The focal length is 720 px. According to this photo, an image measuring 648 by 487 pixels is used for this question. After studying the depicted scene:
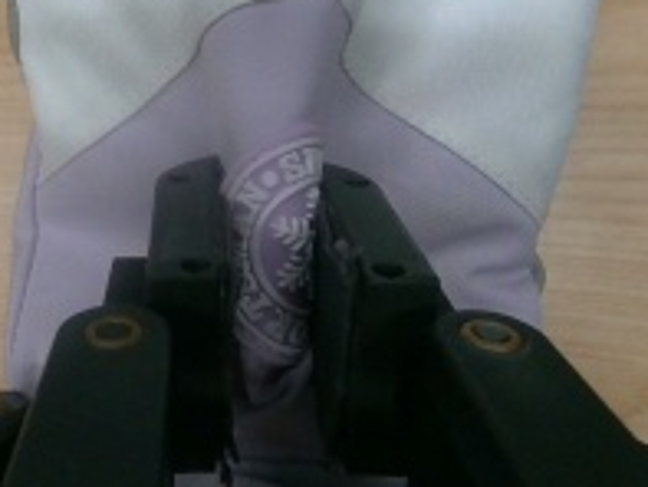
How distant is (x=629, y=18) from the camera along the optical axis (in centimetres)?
20.7

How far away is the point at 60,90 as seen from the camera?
0.126 m

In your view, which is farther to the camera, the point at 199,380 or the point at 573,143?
the point at 573,143

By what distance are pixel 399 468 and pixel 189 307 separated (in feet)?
0.100

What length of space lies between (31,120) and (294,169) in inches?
4.50

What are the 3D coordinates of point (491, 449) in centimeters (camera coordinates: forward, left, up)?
(6.3, -1.3, -1.6)

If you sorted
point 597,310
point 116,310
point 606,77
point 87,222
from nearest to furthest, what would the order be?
point 116,310
point 87,222
point 597,310
point 606,77

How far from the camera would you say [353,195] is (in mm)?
98

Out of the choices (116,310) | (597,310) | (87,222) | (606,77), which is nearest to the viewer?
(116,310)

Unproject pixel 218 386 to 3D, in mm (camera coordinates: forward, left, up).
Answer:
(81, 12, -16)

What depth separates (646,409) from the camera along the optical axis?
173mm

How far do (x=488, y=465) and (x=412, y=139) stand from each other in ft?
0.268

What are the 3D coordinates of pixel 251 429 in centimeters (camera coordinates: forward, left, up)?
(10.2, 1.1, -2.6)

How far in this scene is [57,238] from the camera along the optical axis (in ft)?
0.439

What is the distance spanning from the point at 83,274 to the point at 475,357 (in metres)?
0.085

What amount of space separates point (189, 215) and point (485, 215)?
0.069m

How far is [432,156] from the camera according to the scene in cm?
13.7

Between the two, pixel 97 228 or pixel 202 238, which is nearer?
pixel 202 238

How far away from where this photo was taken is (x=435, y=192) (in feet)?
0.451

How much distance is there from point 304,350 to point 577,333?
3.87 inches

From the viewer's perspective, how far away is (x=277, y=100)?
9.5 cm

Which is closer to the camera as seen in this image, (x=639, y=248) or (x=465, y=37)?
(x=465, y=37)

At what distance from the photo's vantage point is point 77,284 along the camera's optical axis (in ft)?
0.435
